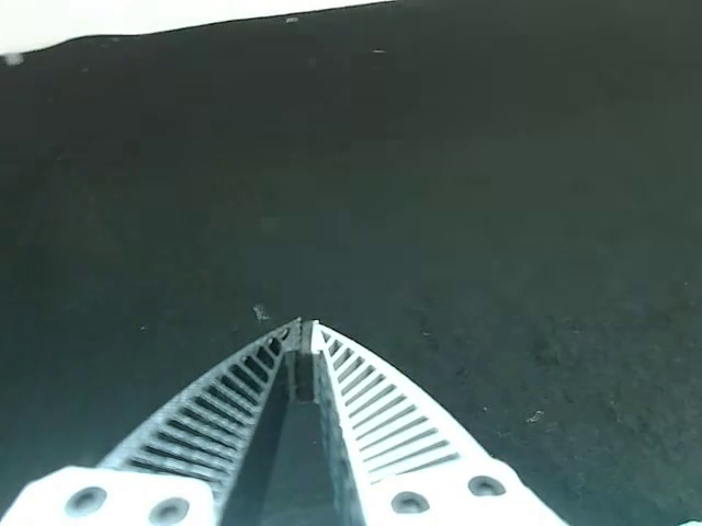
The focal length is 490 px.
pixel column 363, row 331 or pixel column 661, row 73 nearer camera: pixel column 363, row 331
direct distance pixel column 324, row 190–pixel column 638, row 117: 7.9 in
farther from viewpoint pixel column 23, row 478 vs pixel column 638, row 117: pixel column 638, row 117
depth of pixel column 324, row 190: 11.7 in
range to pixel column 113, row 38: 13.5 in
pixel column 661, row 73 → pixel column 23, row 478 length: 17.1 in
